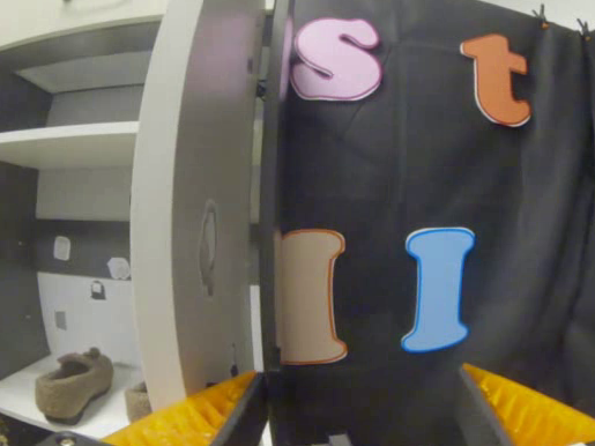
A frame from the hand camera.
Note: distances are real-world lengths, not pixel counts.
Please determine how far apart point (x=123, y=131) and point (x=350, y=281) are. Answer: 51.4 centimeters
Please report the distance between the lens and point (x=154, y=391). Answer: 11.4 centimeters or so.
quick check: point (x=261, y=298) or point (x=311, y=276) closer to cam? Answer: Point (x=261, y=298) is nearer.
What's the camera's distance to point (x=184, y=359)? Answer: It's 12.0 centimeters away.
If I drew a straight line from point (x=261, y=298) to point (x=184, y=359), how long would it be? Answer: Approximately 24.1 centimeters.
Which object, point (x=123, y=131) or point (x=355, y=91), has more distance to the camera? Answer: Point (x=355, y=91) is further away.
